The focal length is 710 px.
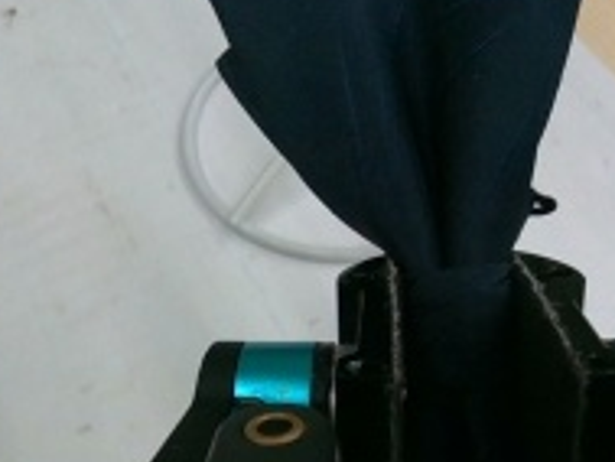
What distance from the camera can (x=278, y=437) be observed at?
2.66 inches

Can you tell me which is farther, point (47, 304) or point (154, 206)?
point (154, 206)

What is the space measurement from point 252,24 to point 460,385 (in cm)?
5.6

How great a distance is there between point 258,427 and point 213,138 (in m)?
0.261

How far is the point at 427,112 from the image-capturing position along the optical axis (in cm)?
9.9

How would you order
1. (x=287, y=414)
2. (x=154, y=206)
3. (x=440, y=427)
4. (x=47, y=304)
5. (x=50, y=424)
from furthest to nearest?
(x=154, y=206) → (x=47, y=304) → (x=50, y=424) → (x=440, y=427) → (x=287, y=414)

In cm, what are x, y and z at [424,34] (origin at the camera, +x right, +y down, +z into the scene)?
(1.6, -2.7, 9.8)

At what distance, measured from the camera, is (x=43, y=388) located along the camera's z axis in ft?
0.841

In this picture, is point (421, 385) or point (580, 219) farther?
point (580, 219)

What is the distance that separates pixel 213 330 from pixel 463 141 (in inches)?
7.38

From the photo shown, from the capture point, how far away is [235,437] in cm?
6.7

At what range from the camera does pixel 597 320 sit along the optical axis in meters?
0.263

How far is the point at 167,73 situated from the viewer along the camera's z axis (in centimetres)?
34.6

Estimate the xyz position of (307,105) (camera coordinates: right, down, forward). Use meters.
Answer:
(0.000, -0.017, 0.098)

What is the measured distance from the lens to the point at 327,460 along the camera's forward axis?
63 millimetres

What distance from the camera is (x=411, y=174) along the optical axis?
97mm

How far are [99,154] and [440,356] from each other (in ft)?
0.830

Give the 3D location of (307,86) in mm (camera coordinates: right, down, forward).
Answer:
(0, -19, 98)

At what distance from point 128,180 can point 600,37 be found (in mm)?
260

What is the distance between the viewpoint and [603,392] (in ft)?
0.235

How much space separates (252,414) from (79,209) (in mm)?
247

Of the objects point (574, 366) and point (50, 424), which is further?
point (50, 424)

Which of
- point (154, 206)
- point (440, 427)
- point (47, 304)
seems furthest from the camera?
point (154, 206)
